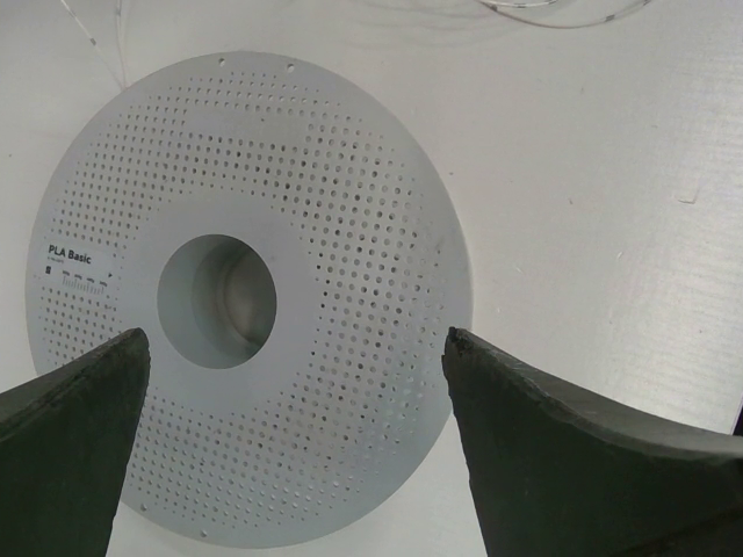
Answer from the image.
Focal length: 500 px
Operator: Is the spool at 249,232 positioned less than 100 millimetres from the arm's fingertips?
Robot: Yes.
